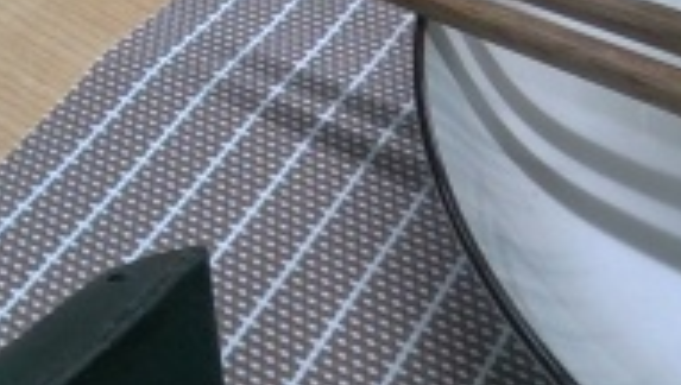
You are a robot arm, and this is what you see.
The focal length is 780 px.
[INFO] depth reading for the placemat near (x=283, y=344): 5 in
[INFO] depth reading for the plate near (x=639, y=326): 4 in
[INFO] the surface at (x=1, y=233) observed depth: 6 in
